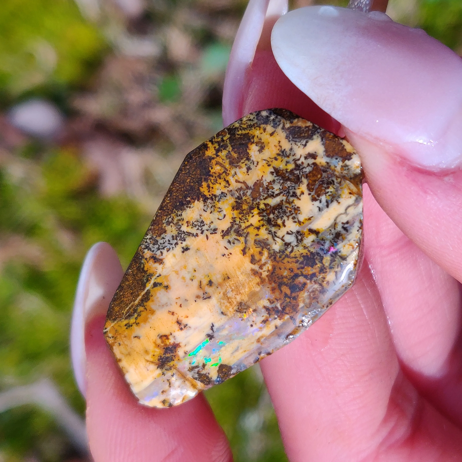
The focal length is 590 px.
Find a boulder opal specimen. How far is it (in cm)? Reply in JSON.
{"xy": [238, 257], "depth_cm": 6.9}
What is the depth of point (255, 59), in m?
0.082
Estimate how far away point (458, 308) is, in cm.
9.5
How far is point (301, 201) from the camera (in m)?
0.068
